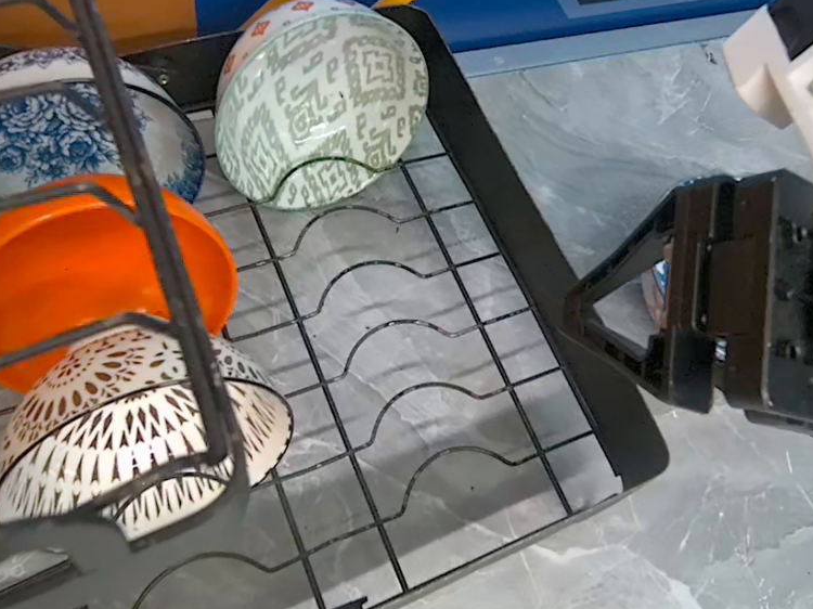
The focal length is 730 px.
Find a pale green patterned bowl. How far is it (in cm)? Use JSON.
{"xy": [326, 92], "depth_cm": 35.1}
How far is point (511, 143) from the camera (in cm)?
48.9
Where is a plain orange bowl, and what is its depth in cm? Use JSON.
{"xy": [59, 269], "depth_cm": 28.9}
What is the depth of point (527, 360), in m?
0.42
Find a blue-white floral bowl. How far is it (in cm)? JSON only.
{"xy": [8, 146], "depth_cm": 29.5}
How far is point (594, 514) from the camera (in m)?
0.38
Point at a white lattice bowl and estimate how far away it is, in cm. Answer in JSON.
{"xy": [110, 417], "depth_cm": 24.8}
